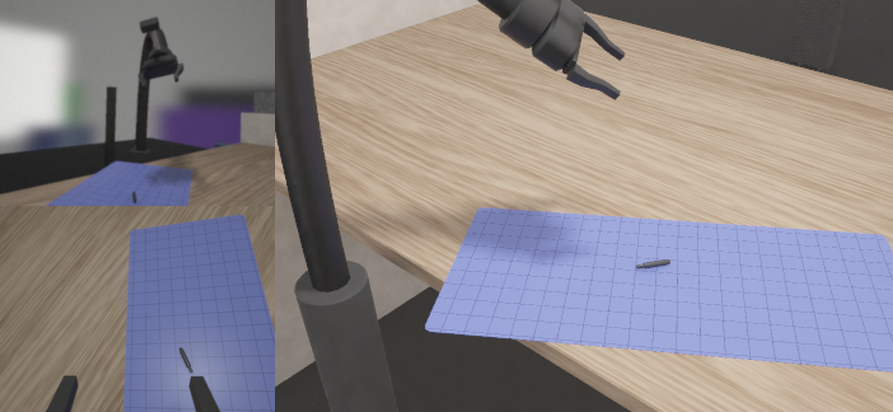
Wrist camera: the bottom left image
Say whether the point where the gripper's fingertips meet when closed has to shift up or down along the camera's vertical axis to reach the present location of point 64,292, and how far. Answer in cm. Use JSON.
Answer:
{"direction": "up", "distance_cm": 8.6}

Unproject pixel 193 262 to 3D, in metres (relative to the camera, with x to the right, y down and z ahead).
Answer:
(0.123, -0.101, 0.456)

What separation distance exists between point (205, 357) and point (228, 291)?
0.467 feet

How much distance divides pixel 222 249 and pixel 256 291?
118mm

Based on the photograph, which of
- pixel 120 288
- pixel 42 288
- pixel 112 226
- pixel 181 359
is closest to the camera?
pixel 181 359

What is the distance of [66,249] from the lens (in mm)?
551

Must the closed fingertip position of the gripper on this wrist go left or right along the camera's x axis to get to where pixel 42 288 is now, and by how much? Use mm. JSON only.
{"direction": "left", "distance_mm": 233}

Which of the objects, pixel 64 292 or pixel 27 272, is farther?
pixel 27 272

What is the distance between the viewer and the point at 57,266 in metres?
0.534

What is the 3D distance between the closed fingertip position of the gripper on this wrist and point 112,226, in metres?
0.498

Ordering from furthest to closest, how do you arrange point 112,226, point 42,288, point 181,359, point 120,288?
point 112,226
point 42,288
point 120,288
point 181,359

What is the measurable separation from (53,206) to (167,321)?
20.13 inches

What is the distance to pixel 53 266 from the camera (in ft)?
1.761

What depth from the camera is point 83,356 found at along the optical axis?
42.2 centimetres

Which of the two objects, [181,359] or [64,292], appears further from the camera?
[64,292]

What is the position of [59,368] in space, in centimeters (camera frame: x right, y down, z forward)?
(-15.9, 12.1, 42.3)

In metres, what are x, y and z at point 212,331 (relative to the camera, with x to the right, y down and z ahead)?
(0.141, 0.043, 0.389)

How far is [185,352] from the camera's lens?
38.4 centimetres

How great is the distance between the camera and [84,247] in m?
0.540

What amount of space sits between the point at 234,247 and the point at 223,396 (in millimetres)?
307

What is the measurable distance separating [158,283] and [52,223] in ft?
1.250

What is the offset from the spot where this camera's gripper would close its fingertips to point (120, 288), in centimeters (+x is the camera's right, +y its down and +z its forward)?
(-3.6, -9.3, 33.6)

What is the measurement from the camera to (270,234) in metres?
0.446

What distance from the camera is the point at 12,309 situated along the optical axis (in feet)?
1.665

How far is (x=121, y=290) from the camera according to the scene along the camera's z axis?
465mm

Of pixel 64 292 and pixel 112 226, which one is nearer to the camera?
pixel 64 292

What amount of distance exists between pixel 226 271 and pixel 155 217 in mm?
233
